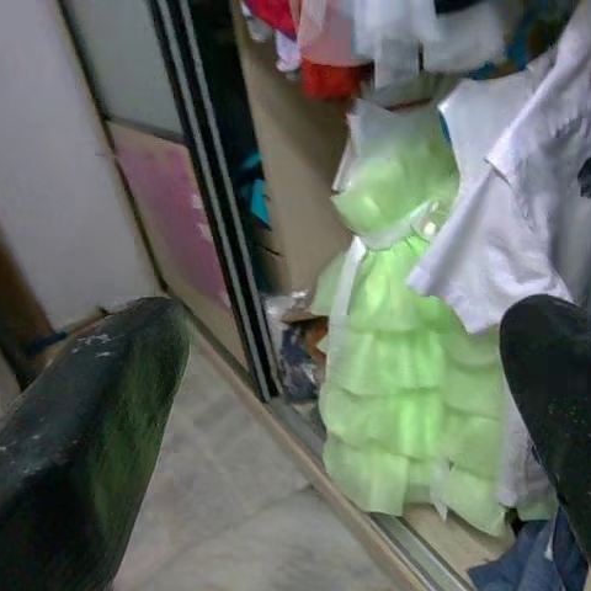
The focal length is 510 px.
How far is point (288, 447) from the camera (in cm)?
105.9
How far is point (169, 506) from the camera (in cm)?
104.5
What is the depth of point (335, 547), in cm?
90.7
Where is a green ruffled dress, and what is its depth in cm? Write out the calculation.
Pixel: (411, 394)
Edge pixels: (393, 144), (419, 502)
Apparent span = √((419 - 393)² + (502 - 144)²) = 359 px
Physical span ≈ 52.5 cm
Depth = focal length · physical span / apparent span = 510 · 52.5 / 359 = 74.6 cm
